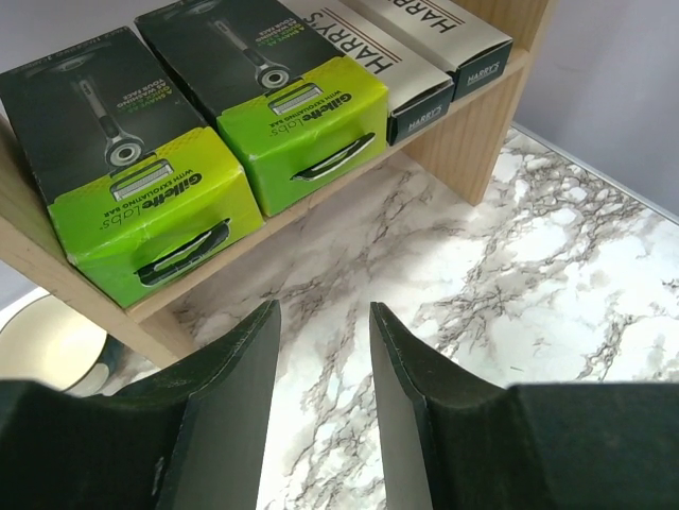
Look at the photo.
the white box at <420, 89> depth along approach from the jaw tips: 18.3 cm
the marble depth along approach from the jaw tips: 20.4 cm
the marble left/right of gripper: right
